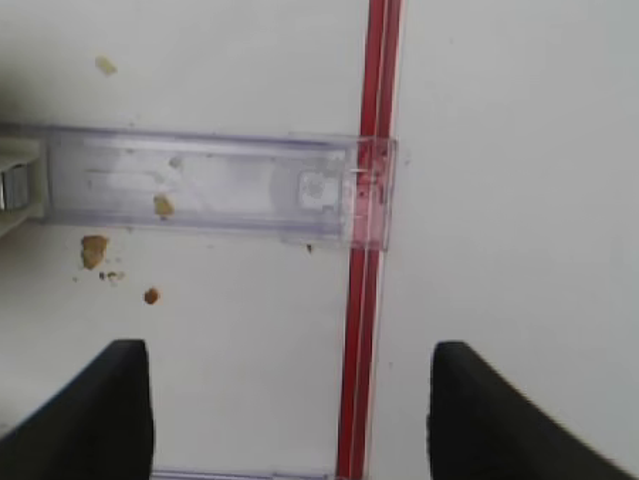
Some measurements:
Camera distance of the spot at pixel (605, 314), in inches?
9.9
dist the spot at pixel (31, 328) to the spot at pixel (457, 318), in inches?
6.1
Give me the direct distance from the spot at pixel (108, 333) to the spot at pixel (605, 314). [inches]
7.0
